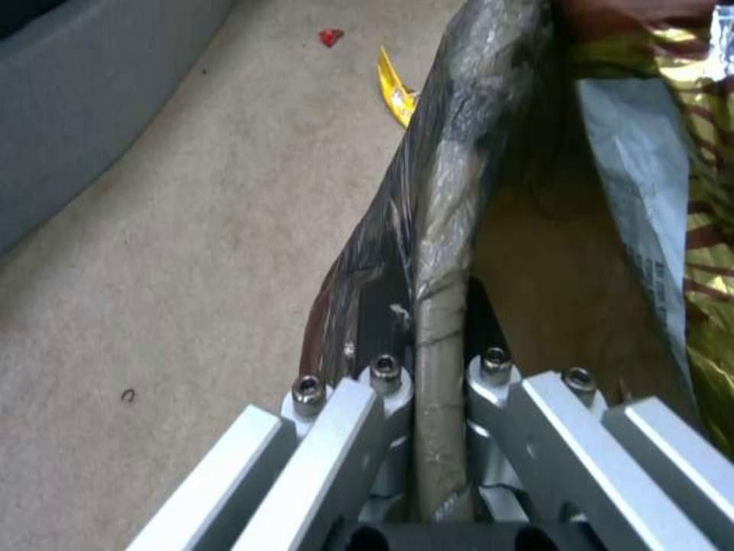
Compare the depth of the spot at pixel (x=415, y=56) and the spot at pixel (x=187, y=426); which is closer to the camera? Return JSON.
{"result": "spot at pixel (x=187, y=426)"}
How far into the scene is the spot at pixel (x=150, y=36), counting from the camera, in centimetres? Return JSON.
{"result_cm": 71.6}
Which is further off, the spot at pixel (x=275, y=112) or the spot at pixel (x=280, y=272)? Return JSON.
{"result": "spot at pixel (x=275, y=112)"}
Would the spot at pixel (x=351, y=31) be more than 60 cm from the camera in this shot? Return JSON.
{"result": true}
